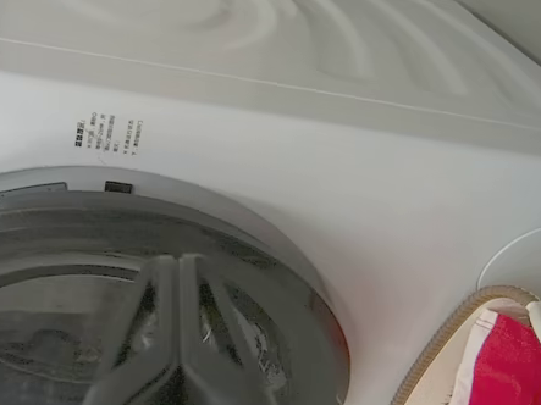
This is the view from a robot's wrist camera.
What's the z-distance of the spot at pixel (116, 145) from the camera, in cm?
42.3 centimetres.
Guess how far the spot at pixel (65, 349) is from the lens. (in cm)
59.6 centimetres.
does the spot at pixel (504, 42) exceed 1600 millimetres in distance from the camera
No.
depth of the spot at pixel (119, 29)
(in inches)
19.1 inches.
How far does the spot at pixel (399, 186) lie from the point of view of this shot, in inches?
19.3 inches.
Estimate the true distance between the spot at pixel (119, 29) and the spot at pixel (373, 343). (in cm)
36.9 centimetres.
